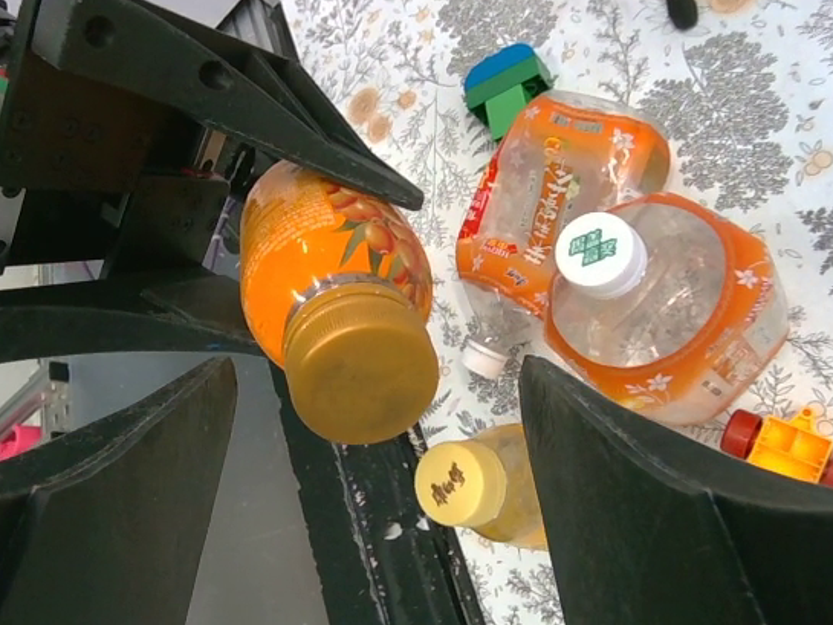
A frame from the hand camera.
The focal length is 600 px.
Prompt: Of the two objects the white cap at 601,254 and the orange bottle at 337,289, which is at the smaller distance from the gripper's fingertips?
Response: the orange bottle

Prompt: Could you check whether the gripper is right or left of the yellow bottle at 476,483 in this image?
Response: left

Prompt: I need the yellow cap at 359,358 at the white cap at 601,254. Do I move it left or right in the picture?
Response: right

